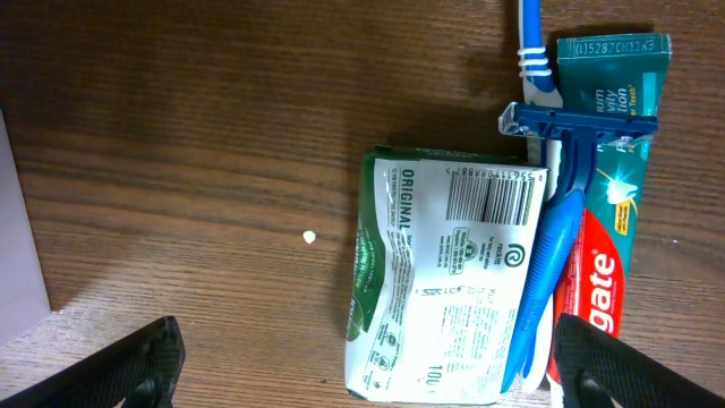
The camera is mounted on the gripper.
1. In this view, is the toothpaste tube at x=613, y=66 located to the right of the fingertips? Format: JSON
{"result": true}
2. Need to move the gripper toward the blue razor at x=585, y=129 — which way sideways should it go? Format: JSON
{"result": "right"}
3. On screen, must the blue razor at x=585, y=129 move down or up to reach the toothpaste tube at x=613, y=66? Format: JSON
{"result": "up"}
